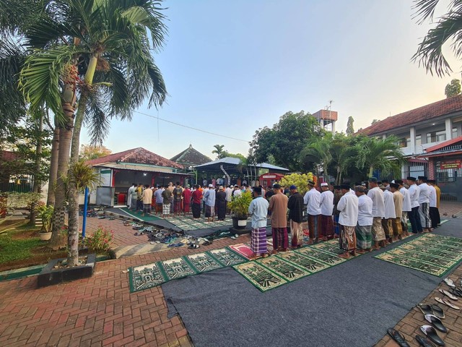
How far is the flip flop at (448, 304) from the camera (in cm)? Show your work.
Opposite edges: (434, 297), (460, 309)
Actual size across the line of sight ≈ 41.4 cm
Size in the image = √((460 − 434)² + (309 − 297)²) = 29 px
Focal length ≈ 200 px
Depth = focal length × actual size / size in the image = 200 × 41.4 / 29 = 285.5 cm
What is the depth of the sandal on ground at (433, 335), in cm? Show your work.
Opposite edges: (422, 325), (444, 346)
Actual size across the line of sight ≈ 33.9 cm
Size in the image = √((444 − 422)² + (346 − 325)²) = 30 px
Depth = focal length × actual size / size in the image = 200 × 33.9 / 30 = 226.0 cm
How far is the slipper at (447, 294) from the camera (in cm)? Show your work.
Opposite edges: (439, 288), (457, 300)
Actual size across the line of sight ≈ 33.9 cm
Size in the image = √((457 − 439)² + (300 − 288)²) = 22 px
Depth = focal length × actual size / size in the image = 200 × 33.9 / 22 = 308.2 cm
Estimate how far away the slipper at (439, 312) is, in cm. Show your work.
Opposite edges: (431, 305), (445, 317)
Actual size across the line of sight ≈ 24.6 cm
Size in the image = √((445 − 431)² + (317 − 305)²) = 18 px
Depth = focal length × actual size / size in the image = 200 × 24.6 / 18 = 273.3 cm
